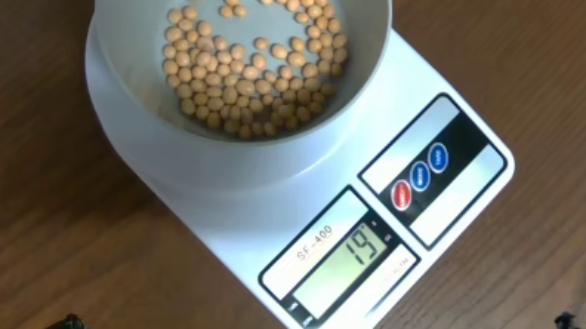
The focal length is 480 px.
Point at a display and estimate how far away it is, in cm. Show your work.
Location: (361, 248)
Edges: (304, 306), (374, 234)
Size in the image = √((374 - 304)² + (306 - 234)²) = 100 px
True size ≈ 5.1 cm
Distance from the camera = focal length · true size / size in the image = 480 · 5.1 / 100 = 24.5 cm
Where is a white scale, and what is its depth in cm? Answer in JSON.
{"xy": [329, 234], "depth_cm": 24.7}
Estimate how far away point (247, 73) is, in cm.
22.5
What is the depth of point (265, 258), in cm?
24.1
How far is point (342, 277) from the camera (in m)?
0.246
